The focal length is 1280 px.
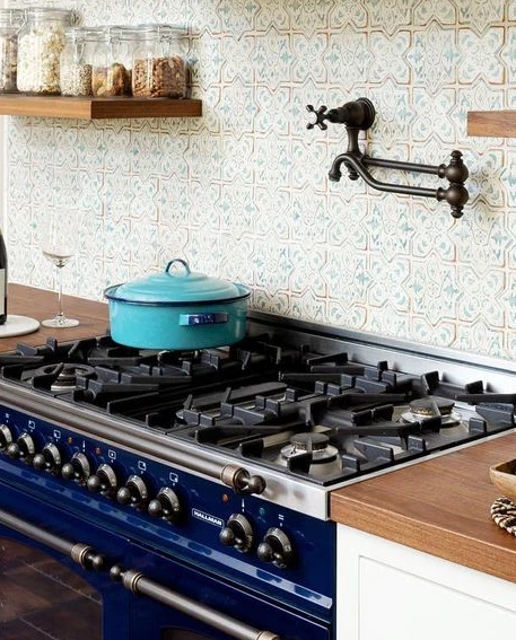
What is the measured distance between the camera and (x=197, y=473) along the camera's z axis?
6.21ft

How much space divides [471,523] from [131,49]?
158 centimetres

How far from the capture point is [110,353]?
2561 mm

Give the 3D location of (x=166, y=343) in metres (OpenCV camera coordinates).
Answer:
(-0.17, 0.04, 2.39)

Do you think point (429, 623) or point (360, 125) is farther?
point (360, 125)

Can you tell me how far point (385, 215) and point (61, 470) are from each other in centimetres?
77

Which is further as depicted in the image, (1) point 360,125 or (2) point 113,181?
(2) point 113,181

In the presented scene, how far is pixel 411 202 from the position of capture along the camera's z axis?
7.78 ft

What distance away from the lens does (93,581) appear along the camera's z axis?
220cm

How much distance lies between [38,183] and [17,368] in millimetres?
1065

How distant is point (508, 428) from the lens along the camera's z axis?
2050mm

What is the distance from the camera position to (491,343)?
7.44 feet

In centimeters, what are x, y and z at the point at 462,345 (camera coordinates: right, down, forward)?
(37, 5, 232)

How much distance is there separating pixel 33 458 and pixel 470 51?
105 centimetres

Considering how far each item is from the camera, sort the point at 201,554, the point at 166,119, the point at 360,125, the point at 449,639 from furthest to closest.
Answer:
the point at 166,119
the point at 360,125
the point at 201,554
the point at 449,639

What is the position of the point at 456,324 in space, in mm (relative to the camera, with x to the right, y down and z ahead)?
(358, 7, 2318)

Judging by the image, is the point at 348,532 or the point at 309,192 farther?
the point at 309,192

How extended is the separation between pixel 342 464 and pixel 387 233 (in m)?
0.72

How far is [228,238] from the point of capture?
2.78 metres

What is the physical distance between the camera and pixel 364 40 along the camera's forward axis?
2.41 metres

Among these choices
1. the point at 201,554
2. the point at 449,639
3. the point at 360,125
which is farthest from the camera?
the point at 360,125

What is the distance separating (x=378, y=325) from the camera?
8.09 feet

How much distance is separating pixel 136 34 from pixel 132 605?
1306mm
